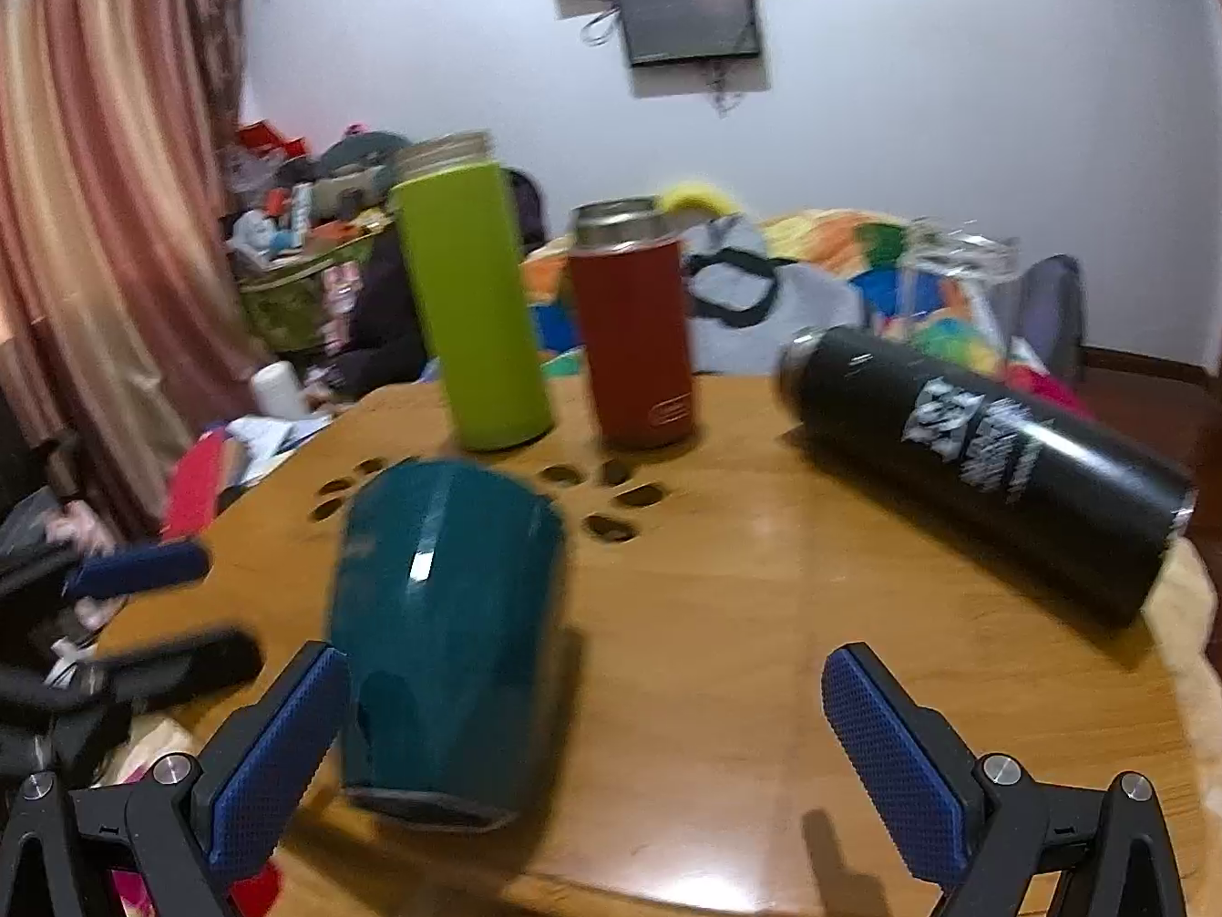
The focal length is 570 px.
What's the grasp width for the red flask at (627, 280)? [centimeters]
5.4 cm
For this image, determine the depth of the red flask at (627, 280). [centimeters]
25.2 cm
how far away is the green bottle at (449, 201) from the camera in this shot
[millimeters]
254 mm
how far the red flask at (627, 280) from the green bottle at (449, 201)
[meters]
0.100 m
